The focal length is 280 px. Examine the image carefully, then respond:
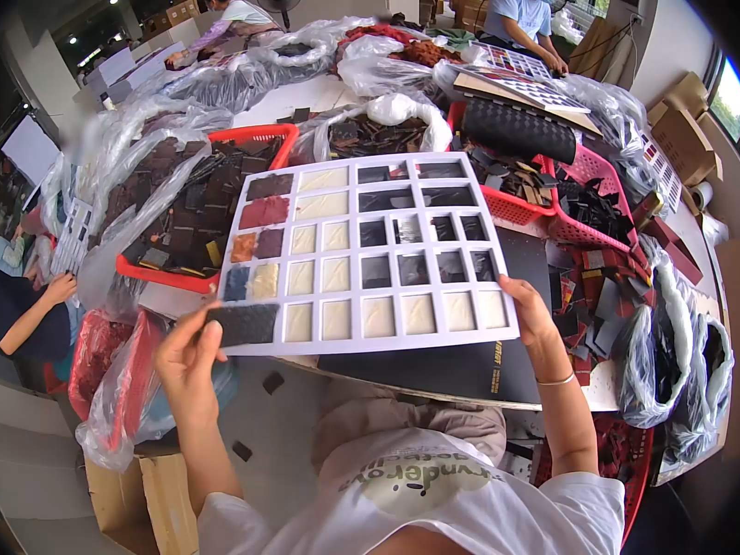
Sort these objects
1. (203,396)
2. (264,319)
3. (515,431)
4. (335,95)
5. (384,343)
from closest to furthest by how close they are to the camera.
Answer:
(203,396), (264,319), (384,343), (335,95), (515,431)

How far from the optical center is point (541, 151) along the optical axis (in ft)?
1.870

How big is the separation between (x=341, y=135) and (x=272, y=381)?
103.0cm

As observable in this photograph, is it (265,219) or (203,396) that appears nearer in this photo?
(203,396)

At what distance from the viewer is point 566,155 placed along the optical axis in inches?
21.08

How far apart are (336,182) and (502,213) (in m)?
0.389

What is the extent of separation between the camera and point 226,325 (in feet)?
0.792

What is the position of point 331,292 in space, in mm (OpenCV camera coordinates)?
(-50, 20, 365)

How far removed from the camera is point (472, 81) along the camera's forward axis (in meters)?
0.655

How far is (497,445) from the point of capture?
49.7 centimetres

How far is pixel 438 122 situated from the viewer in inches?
22.06

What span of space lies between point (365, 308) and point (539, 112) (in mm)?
727

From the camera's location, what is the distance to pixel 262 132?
1.979 feet

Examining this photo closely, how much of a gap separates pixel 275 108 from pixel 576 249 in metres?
1.065

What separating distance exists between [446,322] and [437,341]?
26 millimetres

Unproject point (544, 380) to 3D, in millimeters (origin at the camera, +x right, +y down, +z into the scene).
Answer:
(258, 149, 340)

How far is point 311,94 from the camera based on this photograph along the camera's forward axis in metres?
0.910

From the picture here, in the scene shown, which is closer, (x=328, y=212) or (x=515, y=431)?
(x=328, y=212)

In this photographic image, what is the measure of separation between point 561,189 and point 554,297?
0.270m

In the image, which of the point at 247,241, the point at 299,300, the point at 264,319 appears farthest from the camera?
the point at 247,241

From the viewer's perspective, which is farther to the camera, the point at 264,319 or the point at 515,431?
the point at 515,431

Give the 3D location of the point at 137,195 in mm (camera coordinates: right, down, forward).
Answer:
(-558, -202, 493)

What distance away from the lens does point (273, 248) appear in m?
0.405
